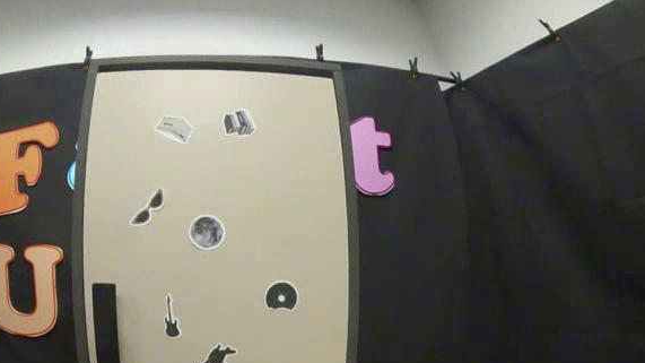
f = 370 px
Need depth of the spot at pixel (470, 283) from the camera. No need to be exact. 1.13 meters.
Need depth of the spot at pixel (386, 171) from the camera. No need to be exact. 1.22 meters.
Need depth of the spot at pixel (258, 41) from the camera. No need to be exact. 1.58 meters.
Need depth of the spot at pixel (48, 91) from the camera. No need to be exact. 0.98 meters.
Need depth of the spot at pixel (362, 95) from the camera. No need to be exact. 1.28 meters.
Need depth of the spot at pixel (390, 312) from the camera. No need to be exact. 1.08 meters.
